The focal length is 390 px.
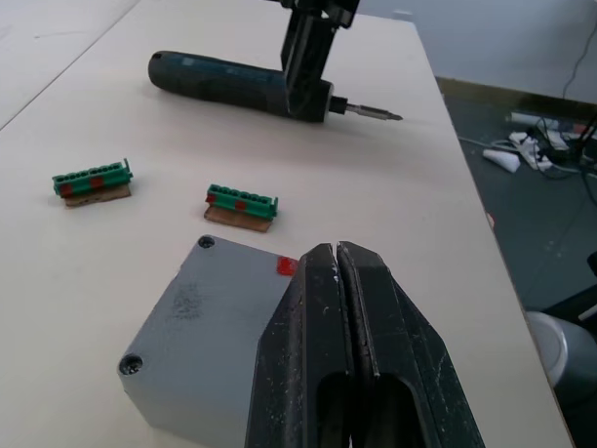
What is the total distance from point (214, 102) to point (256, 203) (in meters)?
0.146

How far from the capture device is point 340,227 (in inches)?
9.76

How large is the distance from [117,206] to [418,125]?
261 millimetres

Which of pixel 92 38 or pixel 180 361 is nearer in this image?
pixel 180 361

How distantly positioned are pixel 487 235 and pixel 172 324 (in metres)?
0.214

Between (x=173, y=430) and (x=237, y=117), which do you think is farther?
(x=237, y=117)

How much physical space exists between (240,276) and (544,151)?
5.256 feet

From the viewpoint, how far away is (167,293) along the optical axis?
5.69 inches

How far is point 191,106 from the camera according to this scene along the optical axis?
1.077 feet

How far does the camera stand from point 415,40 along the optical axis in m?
0.488

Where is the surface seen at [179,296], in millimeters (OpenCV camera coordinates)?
(-45, 27, 145)

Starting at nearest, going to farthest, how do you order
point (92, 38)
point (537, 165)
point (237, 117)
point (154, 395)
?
point (154, 395), point (237, 117), point (92, 38), point (537, 165)

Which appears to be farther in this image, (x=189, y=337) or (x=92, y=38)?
(x=92, y=38)

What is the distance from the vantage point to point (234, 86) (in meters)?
0.315

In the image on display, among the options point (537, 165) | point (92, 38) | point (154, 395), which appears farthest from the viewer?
point (537, 165)

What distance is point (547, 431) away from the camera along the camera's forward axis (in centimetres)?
17.2

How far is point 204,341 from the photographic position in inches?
5.24

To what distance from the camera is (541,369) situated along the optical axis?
19.5cm

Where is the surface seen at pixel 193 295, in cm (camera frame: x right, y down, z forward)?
(-4.0, 2.7, 14.6)

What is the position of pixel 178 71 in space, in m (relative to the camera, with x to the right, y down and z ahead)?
(-0.101, -0.127, 0.318)

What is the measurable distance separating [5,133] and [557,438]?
38.5 centimetres

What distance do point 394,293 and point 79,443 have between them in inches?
5.78

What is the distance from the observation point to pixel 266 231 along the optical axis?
0.789 feet
